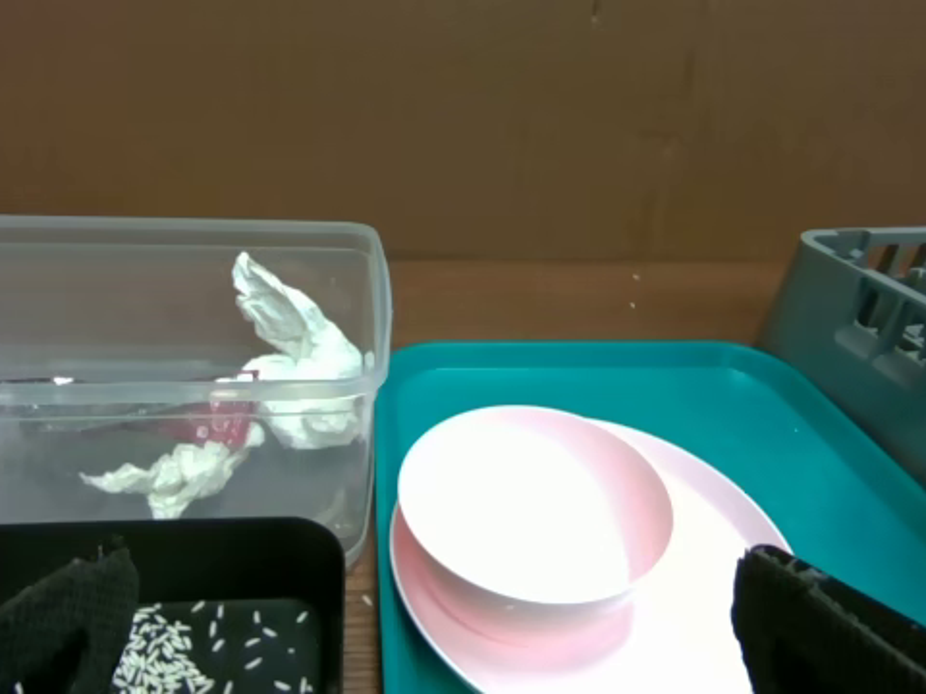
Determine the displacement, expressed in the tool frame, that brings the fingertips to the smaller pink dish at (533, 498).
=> Right by 0.047 metres, down by 0.132 metres and forward by 0.177 metres
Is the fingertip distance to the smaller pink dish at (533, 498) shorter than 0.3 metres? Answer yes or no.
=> Yes
